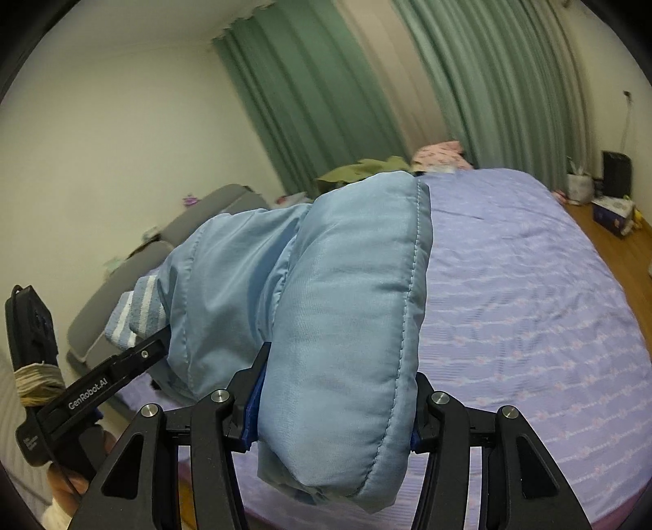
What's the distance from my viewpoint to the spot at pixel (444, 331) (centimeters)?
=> 54.2 cm.
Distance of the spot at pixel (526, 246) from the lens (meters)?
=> 0.626 m.
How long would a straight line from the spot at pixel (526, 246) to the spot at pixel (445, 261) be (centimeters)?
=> 30.1 cm.
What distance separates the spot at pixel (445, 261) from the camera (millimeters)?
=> 722 mm.
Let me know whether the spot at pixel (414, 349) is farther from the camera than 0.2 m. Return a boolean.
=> False
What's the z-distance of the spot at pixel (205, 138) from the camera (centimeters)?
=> 182.2 cm.
